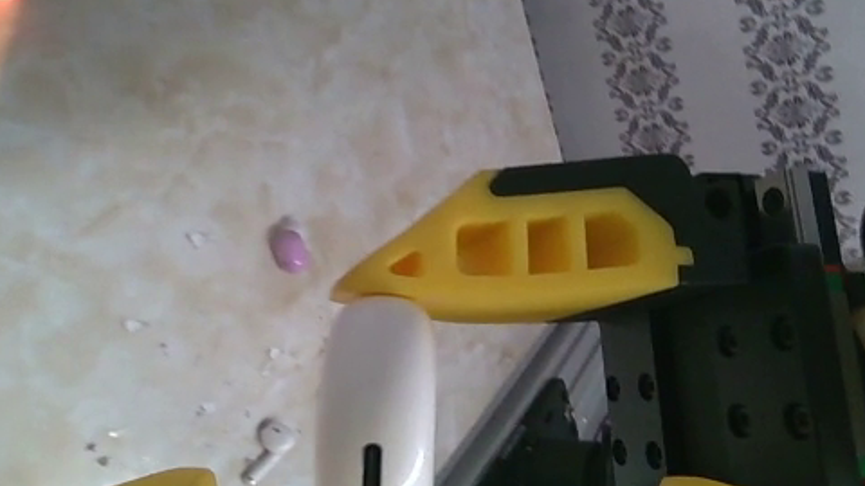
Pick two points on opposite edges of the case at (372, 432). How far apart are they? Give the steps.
True span: about 1.9 cm
Edge pixels: (316, 432), (435, 432)
Apparent span = 435 - 316 = 119 px
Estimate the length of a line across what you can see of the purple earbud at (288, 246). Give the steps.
True span: about 3.0 cm
Edge pixels: (279, 220), (298, 272)
Apparent span = sqrt((298 - 279)^2 + (272 - 220)^2) = 55 px
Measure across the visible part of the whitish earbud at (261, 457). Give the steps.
True span: about 3.5 cm
Edge pixels: (244, 483), (284, 423)
Apparent span = sqrt((284 - 244)^2 + (483 - 423)^2) = 72 px
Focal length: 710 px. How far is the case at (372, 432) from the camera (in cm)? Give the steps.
Distance from the camera = focal length * true span / apparent span = 710 * 1.9 / 119 = 11.3 cm
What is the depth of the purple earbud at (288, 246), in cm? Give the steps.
Distance from the camera = focal length * true span / apparent span = 710 * 3.0 / 55 = 38.7 cm
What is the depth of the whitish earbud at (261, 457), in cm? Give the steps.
Distance from the camera = focal length * true span / apparent span = 710 * 3.5 / 72 = 34.5 cm
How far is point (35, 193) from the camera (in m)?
0.271
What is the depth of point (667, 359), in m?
0.168
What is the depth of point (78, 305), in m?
0.281
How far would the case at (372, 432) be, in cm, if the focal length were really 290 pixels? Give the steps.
Distance from the camera = focal length * true span / apparent span = 290 * 1.9 / 119 = 4.6 cm
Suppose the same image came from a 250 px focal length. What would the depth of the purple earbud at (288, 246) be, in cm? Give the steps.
Distance from the camera = focal length * true span / apparent span = 250 * 3.0 / 55 = 13.6 cm
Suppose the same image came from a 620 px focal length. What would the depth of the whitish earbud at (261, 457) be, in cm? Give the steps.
Distance from the camera = focal length * true span / apparent span = 620 * 3.5 / 72 = 30.1 cm
